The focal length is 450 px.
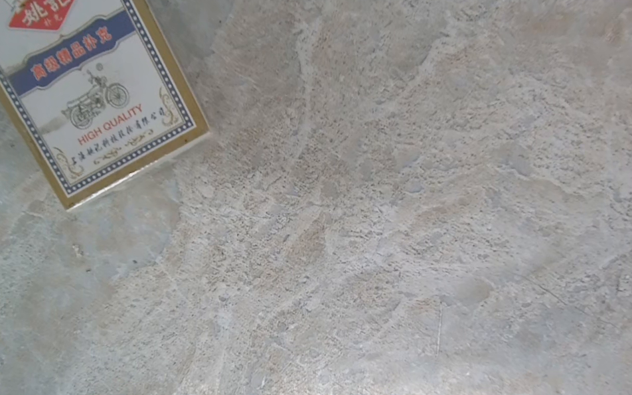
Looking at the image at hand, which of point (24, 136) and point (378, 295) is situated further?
point (378, 295)

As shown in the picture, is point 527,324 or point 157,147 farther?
point 527,324

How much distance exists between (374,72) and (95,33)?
0.317 feet

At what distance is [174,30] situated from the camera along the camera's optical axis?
0.564ft

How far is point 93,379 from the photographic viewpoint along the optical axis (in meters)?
0.182

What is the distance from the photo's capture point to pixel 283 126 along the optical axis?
0.177 meters

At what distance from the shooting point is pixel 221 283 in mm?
181

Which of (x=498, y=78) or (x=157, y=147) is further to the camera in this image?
(x=498, y=78)

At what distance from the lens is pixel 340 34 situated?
0.174m

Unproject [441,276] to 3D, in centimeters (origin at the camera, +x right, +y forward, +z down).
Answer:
(5.4, 18.5, 3.2)

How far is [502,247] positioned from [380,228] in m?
0.053

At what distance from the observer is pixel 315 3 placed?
0.173m

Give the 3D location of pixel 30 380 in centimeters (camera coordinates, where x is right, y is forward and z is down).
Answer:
(-11.6, 18.1, 7.1)

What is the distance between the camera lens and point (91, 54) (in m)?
0.154

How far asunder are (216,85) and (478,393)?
16.5 centimetres

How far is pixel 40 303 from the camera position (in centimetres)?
17.9

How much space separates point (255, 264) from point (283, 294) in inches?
0.65

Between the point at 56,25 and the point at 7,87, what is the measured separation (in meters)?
0.025

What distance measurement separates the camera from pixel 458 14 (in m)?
0.176

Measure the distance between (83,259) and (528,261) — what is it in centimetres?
18.3

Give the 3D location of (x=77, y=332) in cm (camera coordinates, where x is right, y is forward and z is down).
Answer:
(-9.6, 18.0, 5.2)
